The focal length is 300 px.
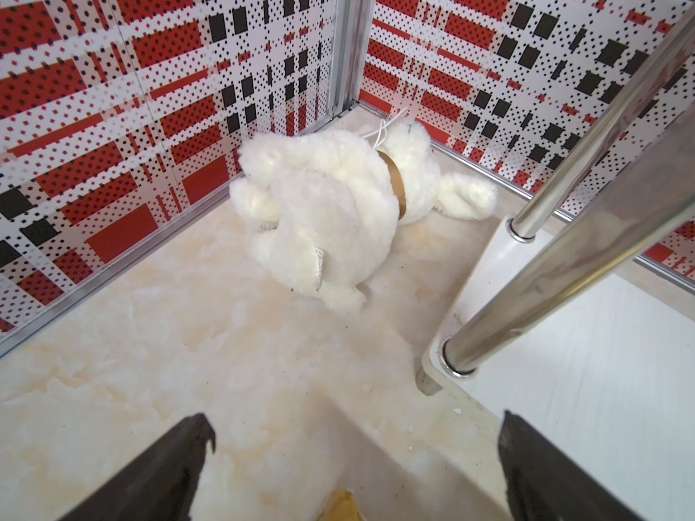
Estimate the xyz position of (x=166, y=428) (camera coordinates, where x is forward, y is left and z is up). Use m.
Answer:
(0.237, 0.140, -0.121)

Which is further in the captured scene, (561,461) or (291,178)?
(291,178)

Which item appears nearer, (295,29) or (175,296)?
(175,296)

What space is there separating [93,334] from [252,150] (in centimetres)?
20.2

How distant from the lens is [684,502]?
0.200 meters

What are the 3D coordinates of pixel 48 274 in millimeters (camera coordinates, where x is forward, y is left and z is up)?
(300, 294, -13)

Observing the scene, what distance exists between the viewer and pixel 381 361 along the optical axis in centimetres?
28.9

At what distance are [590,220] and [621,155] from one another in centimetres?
41.9

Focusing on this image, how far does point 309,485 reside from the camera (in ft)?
0.757

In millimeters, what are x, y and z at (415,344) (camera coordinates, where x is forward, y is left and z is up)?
(303, -67, -78)

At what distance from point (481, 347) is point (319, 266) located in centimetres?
12.4

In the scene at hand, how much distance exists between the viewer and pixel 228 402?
0.827 feet

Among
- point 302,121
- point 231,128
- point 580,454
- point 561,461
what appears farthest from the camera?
point 302,121

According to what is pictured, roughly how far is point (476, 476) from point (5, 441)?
1.157ft

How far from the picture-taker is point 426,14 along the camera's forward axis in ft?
1.413

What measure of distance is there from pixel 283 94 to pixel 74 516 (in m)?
0.475

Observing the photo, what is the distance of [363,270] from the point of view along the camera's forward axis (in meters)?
0.268

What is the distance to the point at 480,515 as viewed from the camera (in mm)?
236

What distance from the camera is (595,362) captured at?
24.7 centimetres

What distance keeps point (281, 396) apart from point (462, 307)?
0.552ft

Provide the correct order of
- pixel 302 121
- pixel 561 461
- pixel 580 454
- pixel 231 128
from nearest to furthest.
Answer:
pixel 561 461 → pixel 580 454 → pixel 231 128 → pixel 302 121

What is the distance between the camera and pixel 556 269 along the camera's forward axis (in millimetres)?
138

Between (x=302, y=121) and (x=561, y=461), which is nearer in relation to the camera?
(x=561, y=461)
